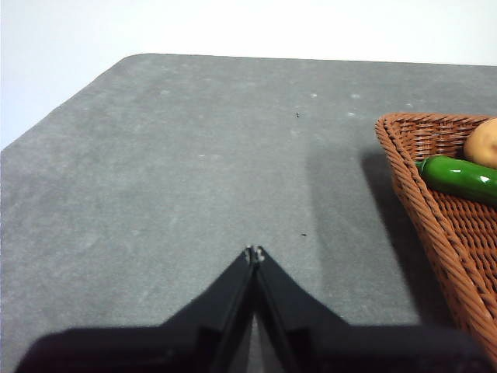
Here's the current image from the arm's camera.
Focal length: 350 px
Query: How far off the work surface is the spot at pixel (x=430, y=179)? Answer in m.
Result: 0.028 m.
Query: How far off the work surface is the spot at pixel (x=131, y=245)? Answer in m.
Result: 0.000 m.
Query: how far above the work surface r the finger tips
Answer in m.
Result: 0.110 m.
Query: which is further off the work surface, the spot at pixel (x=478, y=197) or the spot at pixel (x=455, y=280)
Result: The spot at pixel (x=455, y=280).
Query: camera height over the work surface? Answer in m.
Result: 0.209 m.
